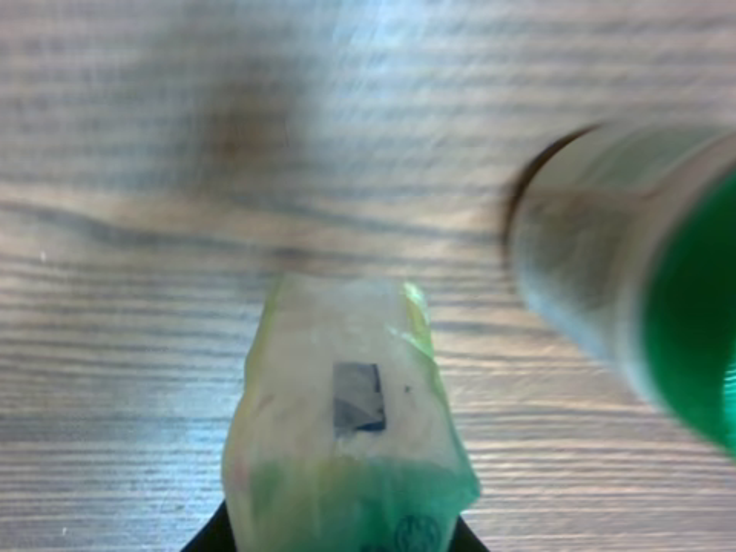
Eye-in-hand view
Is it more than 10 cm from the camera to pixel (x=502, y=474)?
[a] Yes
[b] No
[a]
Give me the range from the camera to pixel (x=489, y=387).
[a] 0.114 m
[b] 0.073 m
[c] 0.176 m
[c]
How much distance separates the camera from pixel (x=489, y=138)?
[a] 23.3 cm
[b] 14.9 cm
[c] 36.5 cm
[b]
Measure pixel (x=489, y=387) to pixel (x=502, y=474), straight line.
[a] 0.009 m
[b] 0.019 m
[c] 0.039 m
[c]
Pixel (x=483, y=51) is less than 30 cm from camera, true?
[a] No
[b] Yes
[b]
